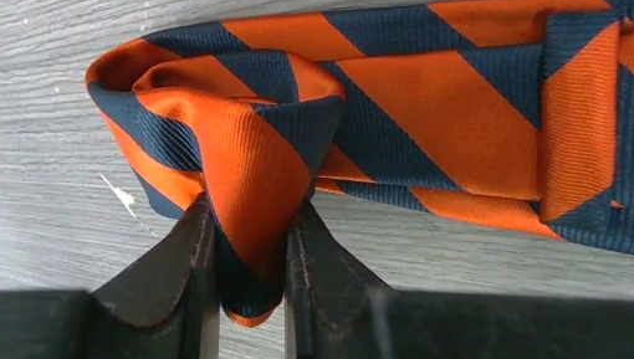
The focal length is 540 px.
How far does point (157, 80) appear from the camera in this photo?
0.148 m

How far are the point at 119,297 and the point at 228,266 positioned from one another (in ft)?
0.133

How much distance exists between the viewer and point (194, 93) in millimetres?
119

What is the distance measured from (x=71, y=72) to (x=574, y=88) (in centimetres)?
17.8

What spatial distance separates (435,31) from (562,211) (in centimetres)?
4.7

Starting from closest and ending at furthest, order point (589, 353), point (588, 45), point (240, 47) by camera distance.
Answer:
point (589, 353)
point (588, 45)
point (240, 47)

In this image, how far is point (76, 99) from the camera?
0.208 m

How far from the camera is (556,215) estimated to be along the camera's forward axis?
11.6 centimetres

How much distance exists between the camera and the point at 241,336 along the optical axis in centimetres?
22.1

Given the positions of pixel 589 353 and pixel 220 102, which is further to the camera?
pixel 220 102

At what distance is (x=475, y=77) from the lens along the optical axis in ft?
0.385

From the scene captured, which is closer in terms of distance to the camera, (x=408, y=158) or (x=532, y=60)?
(x=532, y=60)

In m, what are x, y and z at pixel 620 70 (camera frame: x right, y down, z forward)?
(0.055, -0.020, 0.103)

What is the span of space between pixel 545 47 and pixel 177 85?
0.309 feet

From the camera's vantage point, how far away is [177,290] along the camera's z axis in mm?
84

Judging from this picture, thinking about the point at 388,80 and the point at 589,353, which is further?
the point at 388,80

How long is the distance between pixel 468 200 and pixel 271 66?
6.0cm

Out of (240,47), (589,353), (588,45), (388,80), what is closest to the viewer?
(589,353)

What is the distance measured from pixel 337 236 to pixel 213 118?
0.244 feet

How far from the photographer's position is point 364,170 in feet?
0.478

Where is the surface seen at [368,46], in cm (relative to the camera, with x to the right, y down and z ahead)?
(1.2, -3.3, 13.3)

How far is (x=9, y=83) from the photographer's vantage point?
228 millimetres

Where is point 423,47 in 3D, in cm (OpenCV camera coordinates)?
(2.4, -3.1, 12.7)
